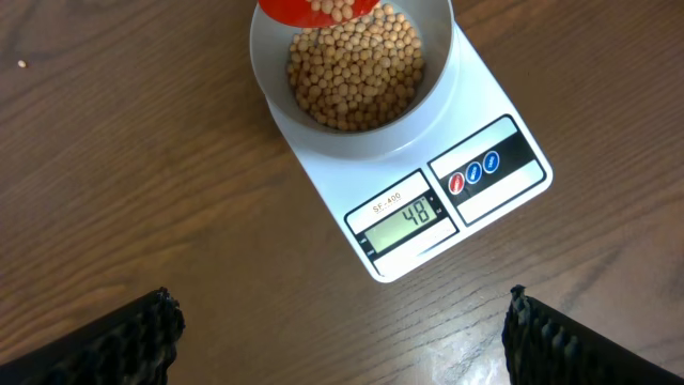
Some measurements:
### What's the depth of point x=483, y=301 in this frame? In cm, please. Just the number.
26.3

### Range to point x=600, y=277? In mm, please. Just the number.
252

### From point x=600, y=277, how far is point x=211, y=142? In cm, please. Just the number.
32.4

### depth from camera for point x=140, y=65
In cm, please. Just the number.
31.2

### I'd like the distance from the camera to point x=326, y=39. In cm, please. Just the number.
23.4

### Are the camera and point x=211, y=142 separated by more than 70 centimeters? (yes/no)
No

